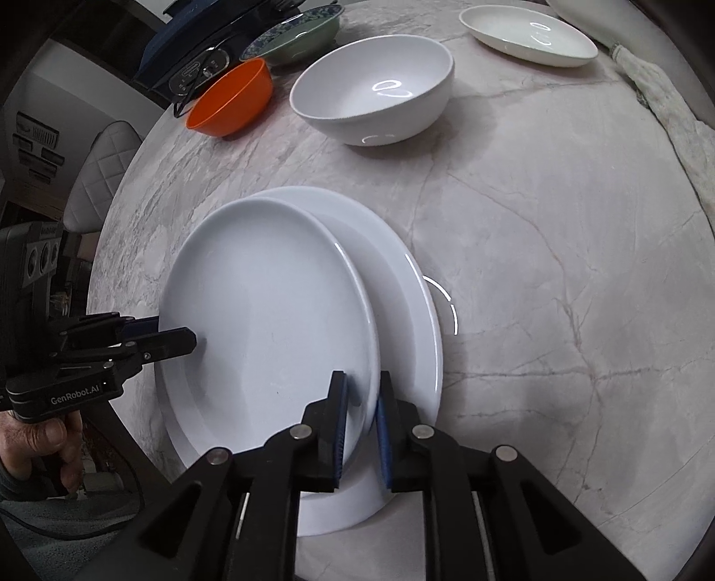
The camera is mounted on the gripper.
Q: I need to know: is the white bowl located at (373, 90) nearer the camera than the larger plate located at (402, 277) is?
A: no
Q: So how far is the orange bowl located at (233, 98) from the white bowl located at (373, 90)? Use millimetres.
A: approx 128 mm
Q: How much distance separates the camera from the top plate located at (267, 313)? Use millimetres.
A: About 157 mm.
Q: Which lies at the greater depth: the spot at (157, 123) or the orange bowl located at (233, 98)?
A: the spot at (157, 123)
